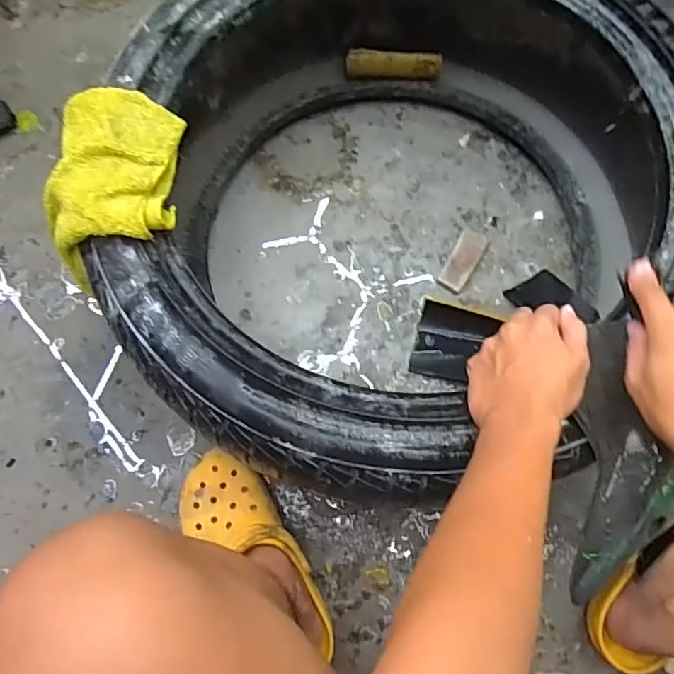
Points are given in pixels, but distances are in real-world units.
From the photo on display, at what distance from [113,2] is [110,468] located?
31.36 inches

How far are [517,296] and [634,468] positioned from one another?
350mm

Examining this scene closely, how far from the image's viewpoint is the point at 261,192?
0.801m

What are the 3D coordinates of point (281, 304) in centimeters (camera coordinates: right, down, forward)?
(-7.7, -4.5, 74.9)

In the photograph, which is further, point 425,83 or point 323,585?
point 425,83

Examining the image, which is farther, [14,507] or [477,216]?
[477,216]

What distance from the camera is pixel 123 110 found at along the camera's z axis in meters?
0.524

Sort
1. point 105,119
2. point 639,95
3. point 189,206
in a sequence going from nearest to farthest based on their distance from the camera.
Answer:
point 105,119, point 639,95, point 189,206

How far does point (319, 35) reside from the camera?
781 millimetres

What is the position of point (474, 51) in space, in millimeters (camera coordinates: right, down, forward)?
(207, -430, 808)

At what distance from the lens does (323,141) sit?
2.739 feet

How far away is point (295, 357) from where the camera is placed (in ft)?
2.375

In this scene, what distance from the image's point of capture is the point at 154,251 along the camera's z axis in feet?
1.638

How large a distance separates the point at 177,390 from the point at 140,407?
0.276 meters

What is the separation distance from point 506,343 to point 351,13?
610mm

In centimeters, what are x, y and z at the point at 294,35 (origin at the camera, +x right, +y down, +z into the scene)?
(-6.1, -42.9, 76.5)

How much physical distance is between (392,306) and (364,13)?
44.0 cm

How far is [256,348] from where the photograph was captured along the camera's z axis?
0.478m

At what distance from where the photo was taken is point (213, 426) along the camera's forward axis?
46.2 centimetres

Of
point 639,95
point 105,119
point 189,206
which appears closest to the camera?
point 105,119

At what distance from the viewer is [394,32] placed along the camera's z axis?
81.5 centimetres

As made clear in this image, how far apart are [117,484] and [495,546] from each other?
0.533 metres

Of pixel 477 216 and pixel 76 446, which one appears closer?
pixel 76 446
